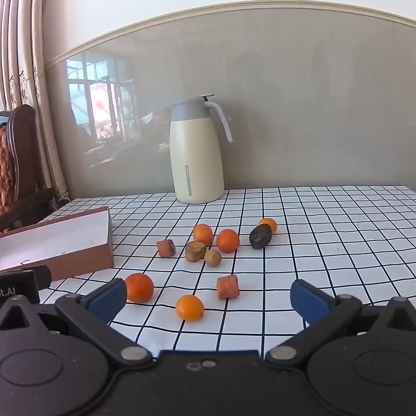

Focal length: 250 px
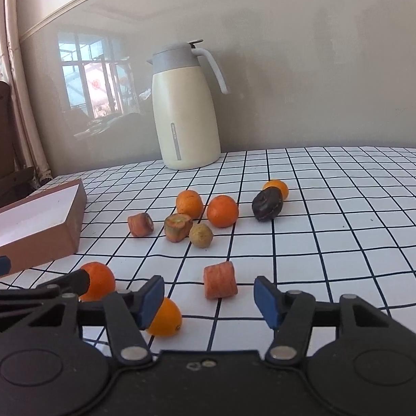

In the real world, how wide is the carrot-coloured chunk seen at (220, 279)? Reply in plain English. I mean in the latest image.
2.6 cm, roughly.

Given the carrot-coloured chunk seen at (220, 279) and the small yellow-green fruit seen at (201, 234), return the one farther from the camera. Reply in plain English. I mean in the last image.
The small yellow-green fruit lies farther out.

